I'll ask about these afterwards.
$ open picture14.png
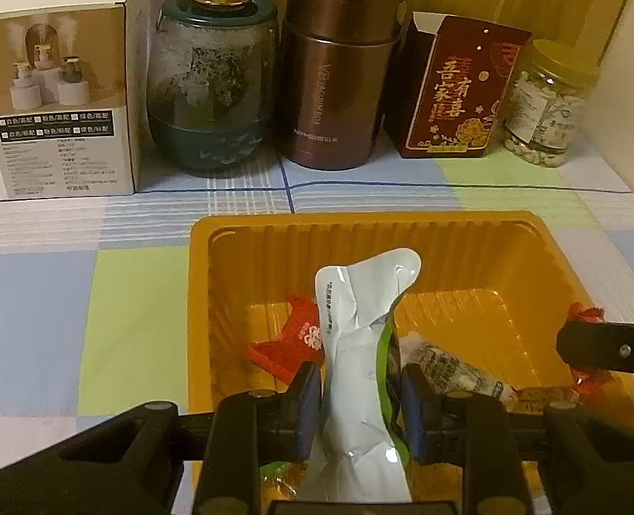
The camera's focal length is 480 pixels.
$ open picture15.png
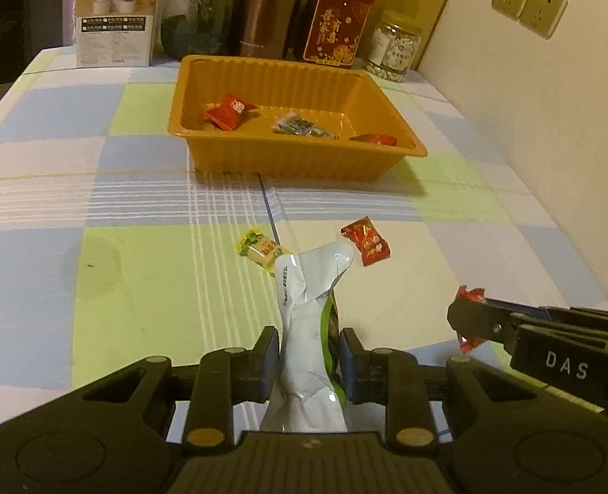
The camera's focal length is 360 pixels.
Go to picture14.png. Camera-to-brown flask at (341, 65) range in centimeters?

About 40.2 cm

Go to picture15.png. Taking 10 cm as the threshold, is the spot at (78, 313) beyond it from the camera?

Yes

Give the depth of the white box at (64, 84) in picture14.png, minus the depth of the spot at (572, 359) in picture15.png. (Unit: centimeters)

21.5 cm

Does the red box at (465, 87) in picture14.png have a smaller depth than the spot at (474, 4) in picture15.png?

Yes

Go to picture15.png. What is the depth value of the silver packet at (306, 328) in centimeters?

About 14.3 cm

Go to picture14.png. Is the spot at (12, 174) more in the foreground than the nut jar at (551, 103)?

Yes

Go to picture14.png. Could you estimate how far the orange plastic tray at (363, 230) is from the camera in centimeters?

About 33.4 cm

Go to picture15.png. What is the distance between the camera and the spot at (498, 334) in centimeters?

About 16.2 cm

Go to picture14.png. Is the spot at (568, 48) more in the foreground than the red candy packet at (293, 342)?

No

